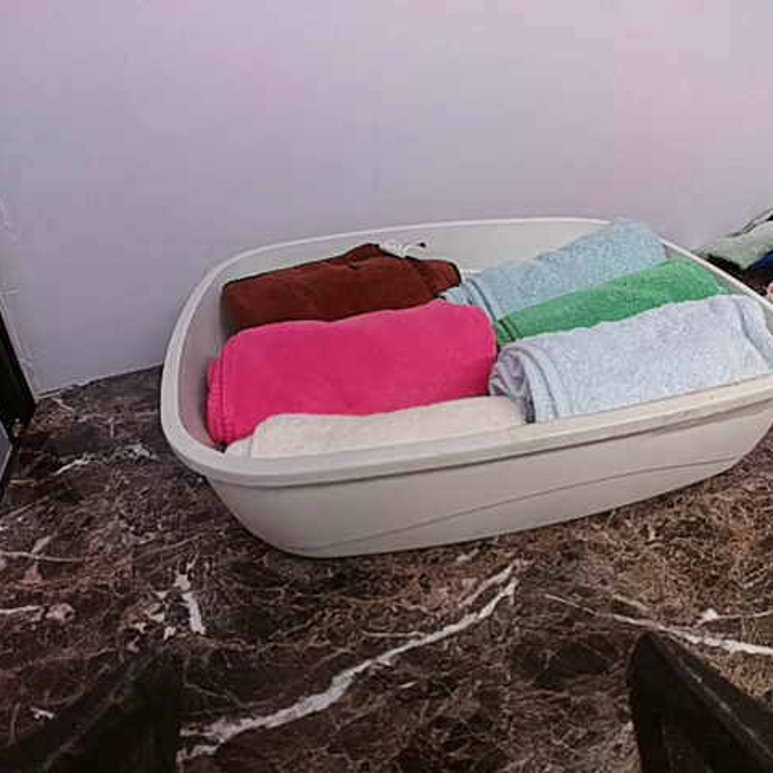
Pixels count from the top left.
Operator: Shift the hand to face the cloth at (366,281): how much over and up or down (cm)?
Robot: Left by 2.3 cm, then up by 0.4 cm
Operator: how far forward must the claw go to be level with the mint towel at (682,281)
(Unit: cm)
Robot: 25.1 cm
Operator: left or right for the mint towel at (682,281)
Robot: Right
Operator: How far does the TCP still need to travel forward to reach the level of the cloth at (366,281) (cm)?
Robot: 30.3 cm
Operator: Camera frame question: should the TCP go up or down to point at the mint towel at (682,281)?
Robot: Up
